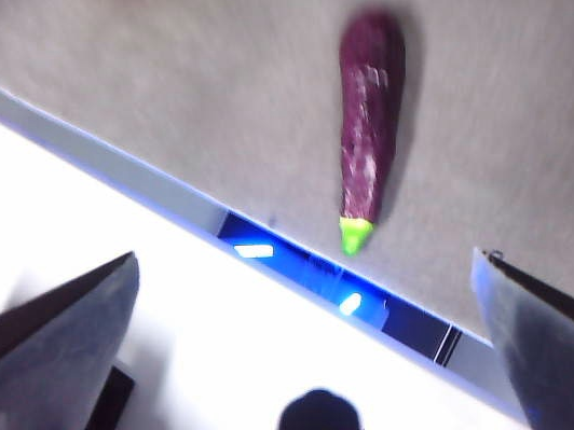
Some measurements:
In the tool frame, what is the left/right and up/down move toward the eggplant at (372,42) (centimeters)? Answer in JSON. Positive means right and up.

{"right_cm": 3.9, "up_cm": 3.6}

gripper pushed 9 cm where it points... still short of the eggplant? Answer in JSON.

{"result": true}

